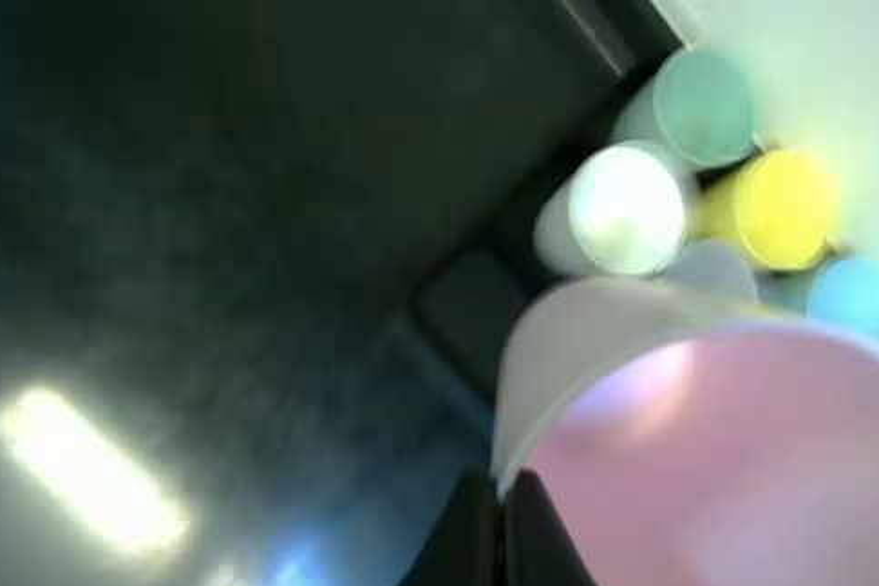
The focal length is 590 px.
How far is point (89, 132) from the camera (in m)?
0.330
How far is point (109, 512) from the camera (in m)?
0.321
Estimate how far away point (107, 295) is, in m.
0.328
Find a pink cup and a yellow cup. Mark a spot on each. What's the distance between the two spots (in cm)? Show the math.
Pink cup: pixel (746, 451), depth ≈ 14.2 cm
Yellow cup: pixel (765, 208), depth ≈ 35.9 cm
Offset across the image ≈ 15.6 cm
Depth offset = 35.9 − 14.2 = 21.7 cm
Total distance = √(offset across the image² + depth offset²) = √(15.6² + 21.7²) = 26.7 cm
